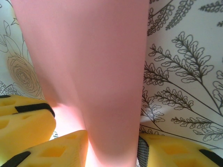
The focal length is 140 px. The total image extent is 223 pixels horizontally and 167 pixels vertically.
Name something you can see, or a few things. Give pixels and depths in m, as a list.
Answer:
- paper [87, 52]: 0.067 m

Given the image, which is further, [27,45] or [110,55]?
[27,45]

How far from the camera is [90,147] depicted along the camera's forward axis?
103 mm

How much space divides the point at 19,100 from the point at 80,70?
0.211ft

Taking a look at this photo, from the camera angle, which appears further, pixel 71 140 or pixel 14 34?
pixel 14 34

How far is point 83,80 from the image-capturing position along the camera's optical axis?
7.6 cm

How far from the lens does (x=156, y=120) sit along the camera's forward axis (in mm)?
76

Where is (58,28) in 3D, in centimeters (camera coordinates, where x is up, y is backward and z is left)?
(2.9, -7.0, 2.8)

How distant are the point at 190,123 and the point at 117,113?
37mm

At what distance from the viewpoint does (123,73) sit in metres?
0.065

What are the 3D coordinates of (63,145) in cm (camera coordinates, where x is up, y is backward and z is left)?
(-3.2, -6.9, 2.5)

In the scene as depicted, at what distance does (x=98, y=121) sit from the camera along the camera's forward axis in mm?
84

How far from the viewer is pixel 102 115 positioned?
0.080 metres

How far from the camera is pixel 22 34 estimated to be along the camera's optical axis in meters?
0.091

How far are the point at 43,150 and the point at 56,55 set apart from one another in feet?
0.167

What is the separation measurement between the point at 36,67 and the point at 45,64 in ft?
0.046

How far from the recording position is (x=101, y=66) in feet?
0.220

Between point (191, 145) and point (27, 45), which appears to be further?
point (27, 45)
